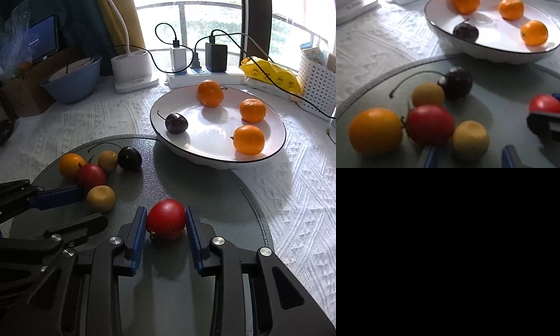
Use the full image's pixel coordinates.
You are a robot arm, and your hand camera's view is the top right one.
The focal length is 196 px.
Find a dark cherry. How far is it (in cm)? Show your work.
Pixel: (460, 83)
Edges: (446, 72), (466, 95)
Size in pixels = sqrt((466 - 446)^2 + (95 - 72)^2) = 30 px
True size: about 2.3 cm
Depth = focal length * true size / size in pixels = 196 * 2.3 / 30 = 15.0 cm
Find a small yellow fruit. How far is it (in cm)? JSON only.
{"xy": [471, 140], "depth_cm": 11.8}
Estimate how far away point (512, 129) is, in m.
0.15
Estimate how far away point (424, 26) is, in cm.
24.3
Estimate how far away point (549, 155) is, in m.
0.14
